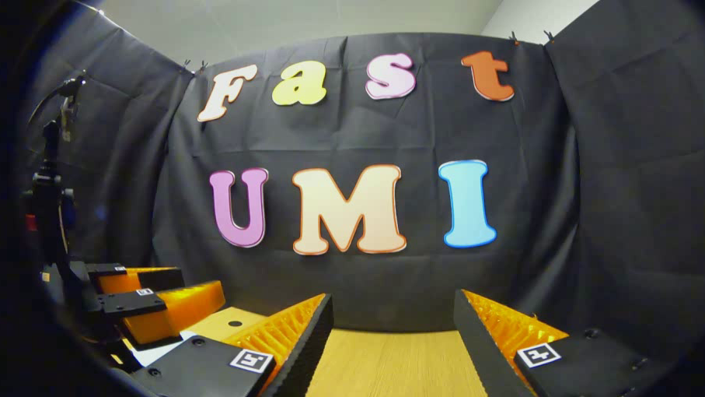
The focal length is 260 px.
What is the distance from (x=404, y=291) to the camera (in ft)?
2.491

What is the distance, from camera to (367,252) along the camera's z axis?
0.797 metres

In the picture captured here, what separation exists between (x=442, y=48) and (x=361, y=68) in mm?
405

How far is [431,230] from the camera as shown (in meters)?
0.773

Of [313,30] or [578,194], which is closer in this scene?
[578,194]

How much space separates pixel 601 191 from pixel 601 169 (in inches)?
3.61

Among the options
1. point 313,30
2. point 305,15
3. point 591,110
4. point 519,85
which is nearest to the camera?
point 591,110

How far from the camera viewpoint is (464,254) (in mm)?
736

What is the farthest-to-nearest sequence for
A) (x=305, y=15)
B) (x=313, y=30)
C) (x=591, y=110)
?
(x=313, y=30) > (x=305, y=15) > (x=591, y=110)

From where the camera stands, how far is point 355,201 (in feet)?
2.714

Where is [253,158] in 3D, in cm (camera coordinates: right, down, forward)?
(-40.5, -17.4, 94.2)

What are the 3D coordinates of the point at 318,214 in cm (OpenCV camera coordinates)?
(-11.6, 6.1, 83.7)

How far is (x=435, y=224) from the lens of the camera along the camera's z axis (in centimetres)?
77.5

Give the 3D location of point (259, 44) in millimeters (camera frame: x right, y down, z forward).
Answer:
(-1457, -2407, 2754)

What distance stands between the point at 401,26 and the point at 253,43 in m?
2.077

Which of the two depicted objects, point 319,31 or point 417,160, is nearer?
point 417,160

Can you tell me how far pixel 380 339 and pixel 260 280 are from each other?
1.619 feet

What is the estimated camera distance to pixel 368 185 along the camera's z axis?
832 millimetres

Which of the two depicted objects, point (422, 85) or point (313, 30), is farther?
point (313, 30)

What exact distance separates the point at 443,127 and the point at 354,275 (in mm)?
676

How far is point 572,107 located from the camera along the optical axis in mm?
675

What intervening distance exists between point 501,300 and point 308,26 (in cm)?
354.3

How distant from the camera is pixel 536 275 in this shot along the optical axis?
708 millimetres
